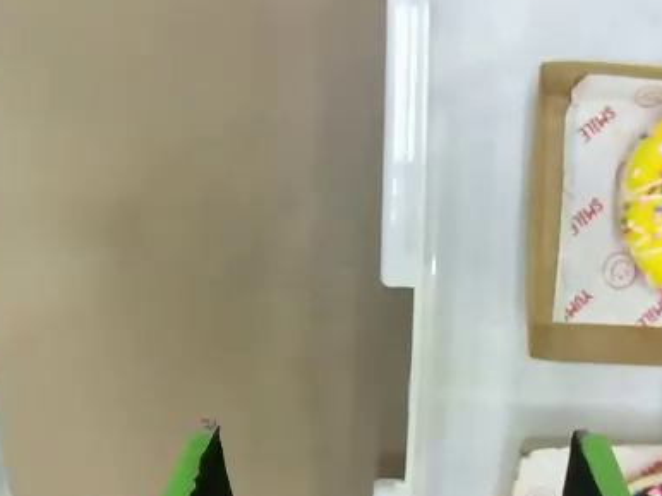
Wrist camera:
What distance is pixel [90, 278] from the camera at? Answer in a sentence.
The distance from the camera to pixel [90, 278] is 32.4 centimetres.

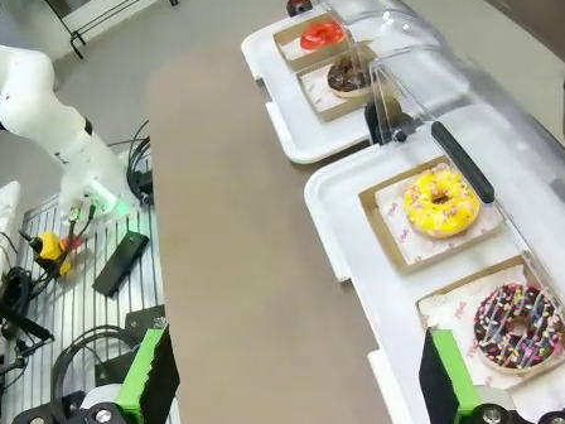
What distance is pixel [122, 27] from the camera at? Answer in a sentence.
The distance from the camera to pixel [122, 27] is 388.8 centimetres.

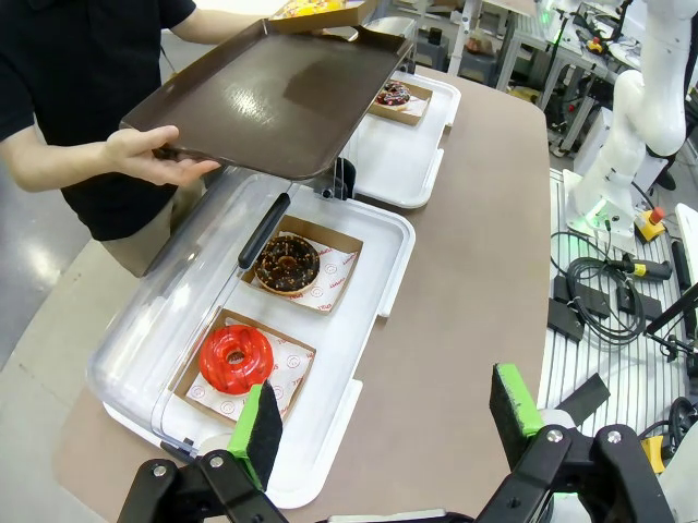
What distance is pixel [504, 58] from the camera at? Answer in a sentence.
The distance from the camera to pixel [504, 58] is 206.5 centimetres.

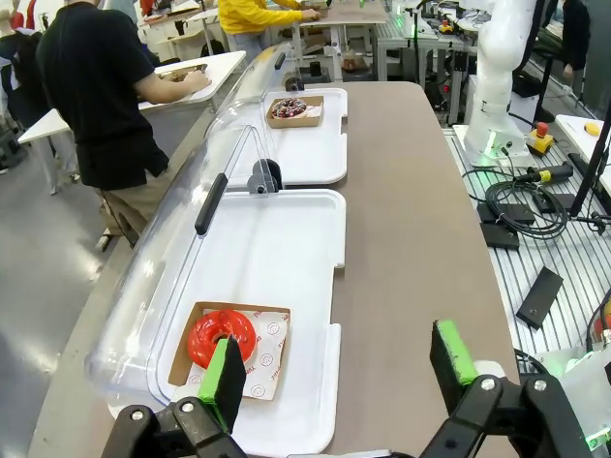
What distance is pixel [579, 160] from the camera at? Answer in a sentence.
The distance from the camera to pixel [579, 160] is 97.7 centimetres.

